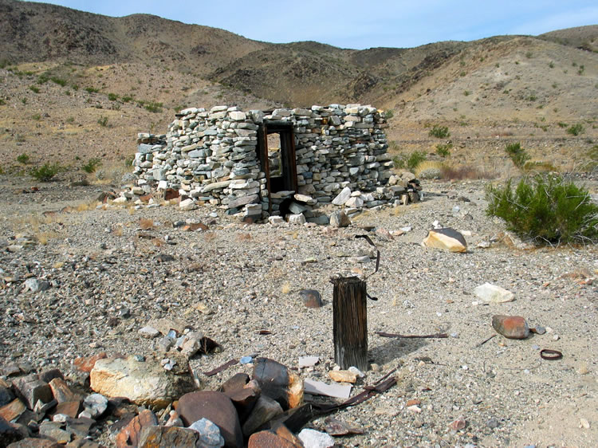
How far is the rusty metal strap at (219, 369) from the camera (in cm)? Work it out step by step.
Endpoints: (205, 375), (238, 360)
Real size ≈ 30.4 cm
Apparent size = √((238 − 205)² + (375 − 360)²) = 36 px
Focal length ≈ 470 px
Distance = focal length × real size ÷ apparent size = 470 × 30.4 ÷ 36 = 396.9 cm
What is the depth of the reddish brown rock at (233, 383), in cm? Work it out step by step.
Endpoints: (222, 392), (248, 374)
Real size ≈ 21.8 cm
Apparent size = √((248 − 222)² + (392 − 374)²) = 32 px
Distance = focal length × real size ÷ apparent size = 470 × 21.8 ÷ 32 = 320.2 cm
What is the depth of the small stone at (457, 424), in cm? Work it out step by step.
Endpoints: (450, 428), (466, 420)
Real size ≈ 12.1 cm
Apparent size = √((466 − 450)² + (428 − 420)²) = 18 px
Distance = focal length × real size ÷ apparent size = 470 × 12.1 ÷ 18 = 315.9 cm
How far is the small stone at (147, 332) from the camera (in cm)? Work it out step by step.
Endpoints: (140, 328), (157, 336)
Real size ≈ 18.8 cm
Apparent size = √((157 − 140)² + (336 − 328)²) = 19 px
Distance = focal length × real size ÷ apparent size = 470 × 18.8 ÷ 19 = 465.1 cm
